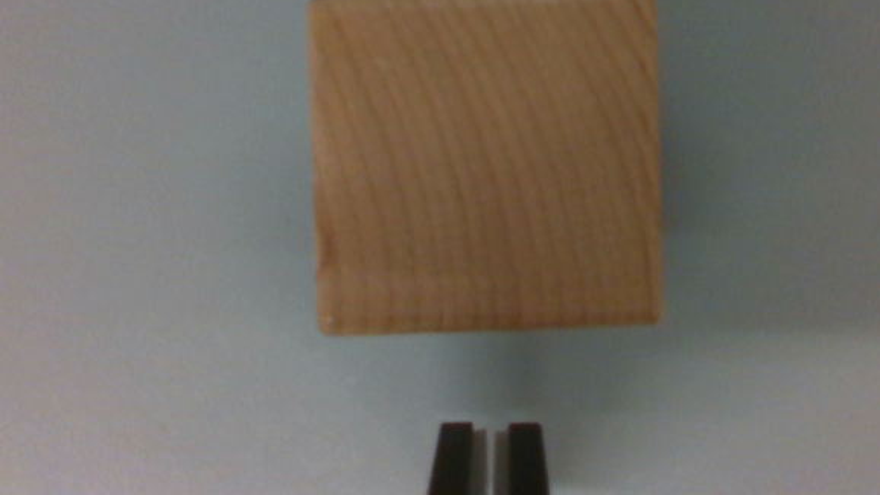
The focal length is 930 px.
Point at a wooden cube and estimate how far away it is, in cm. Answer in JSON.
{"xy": [484, 121], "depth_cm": 11.5}
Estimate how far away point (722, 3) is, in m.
0.158
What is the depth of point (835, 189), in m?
0.160
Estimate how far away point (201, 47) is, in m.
0.158
